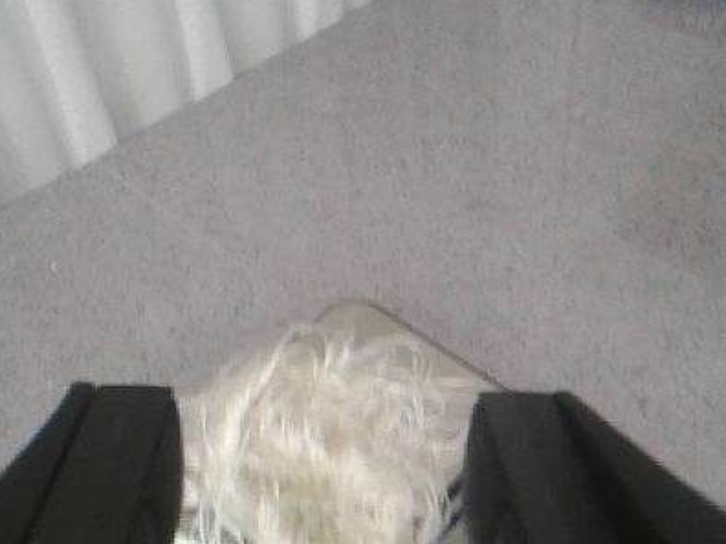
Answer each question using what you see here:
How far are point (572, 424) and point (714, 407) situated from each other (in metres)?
0.473

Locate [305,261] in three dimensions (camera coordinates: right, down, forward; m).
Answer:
(-0.043, -0.008, 0.661)

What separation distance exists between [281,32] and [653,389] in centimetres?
52.8

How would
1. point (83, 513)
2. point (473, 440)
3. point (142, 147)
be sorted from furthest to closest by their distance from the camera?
point (142, 147)
point (473, 440)
point (83, 513)

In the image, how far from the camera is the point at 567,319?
597 mm

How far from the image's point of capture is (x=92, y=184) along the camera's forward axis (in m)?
0.755

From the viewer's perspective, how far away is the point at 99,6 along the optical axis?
0.738 metres

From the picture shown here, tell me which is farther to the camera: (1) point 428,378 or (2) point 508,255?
(2) point 508,255

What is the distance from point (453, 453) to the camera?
0.493m

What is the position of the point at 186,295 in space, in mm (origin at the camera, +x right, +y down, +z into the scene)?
(-128, 17, 645)

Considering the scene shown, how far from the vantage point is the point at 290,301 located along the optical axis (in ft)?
2.075

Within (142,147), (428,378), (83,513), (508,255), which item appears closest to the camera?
(83,513)

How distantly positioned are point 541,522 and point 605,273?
21.77 inches

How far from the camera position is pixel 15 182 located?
29.83 inches

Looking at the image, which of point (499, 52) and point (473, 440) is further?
point (499, 52)

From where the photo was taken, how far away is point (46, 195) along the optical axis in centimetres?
75.0

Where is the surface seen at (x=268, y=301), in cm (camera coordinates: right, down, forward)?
(-6.7, 2.1, 63.4)

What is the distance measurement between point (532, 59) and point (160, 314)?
0.425m

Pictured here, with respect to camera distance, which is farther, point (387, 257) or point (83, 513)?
point (387, 257)

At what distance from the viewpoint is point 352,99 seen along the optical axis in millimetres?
813

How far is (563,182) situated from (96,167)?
1.294 ft

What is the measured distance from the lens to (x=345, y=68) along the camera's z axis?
85.4cm

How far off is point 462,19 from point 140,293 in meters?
0.451
